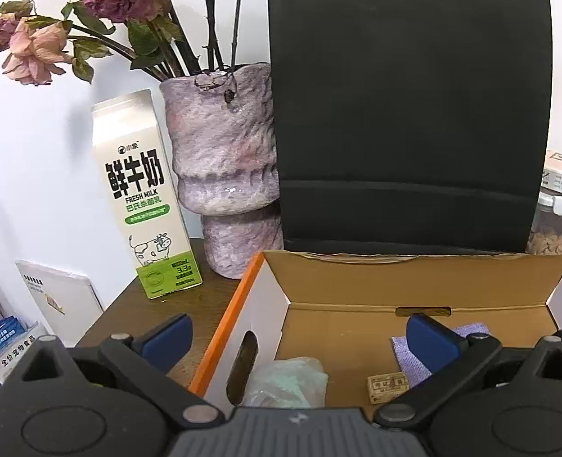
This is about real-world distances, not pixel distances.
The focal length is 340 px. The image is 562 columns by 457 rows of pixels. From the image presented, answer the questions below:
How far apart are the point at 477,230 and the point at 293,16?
0.260m

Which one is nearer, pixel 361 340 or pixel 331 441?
pixel 331 441

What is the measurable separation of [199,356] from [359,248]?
19.2 cm

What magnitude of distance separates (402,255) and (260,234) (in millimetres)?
163

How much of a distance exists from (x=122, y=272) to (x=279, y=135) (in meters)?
0.532

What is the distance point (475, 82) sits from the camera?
22.4cm

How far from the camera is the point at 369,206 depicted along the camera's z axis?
310 millimetres

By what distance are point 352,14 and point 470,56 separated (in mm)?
105

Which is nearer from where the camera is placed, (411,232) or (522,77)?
(522,77)

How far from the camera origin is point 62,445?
0.041 m

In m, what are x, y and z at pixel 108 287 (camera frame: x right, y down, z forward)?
(-0.411, 0.137, 0.716)

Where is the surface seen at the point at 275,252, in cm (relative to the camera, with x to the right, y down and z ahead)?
(-0.5, 2.3, 31.9)

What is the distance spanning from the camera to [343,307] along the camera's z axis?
13.08 inches

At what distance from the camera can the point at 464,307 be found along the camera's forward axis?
30.2 centimetres

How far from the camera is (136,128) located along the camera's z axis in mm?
308

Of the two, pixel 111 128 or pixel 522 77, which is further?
pixel 111 128

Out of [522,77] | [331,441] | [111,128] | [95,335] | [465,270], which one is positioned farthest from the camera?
[95,335]

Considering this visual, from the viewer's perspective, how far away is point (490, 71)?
21.4 cm

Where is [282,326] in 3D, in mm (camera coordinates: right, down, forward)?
(1, 95, 318)

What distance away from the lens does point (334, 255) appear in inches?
12.21

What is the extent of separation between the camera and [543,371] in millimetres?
69

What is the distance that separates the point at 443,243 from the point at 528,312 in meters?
0.129

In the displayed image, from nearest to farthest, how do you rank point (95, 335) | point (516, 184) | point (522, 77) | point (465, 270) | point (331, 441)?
point (331, 441) → point (522, 77) → point (516, 184) → point (465, 270) → point (95, 335)
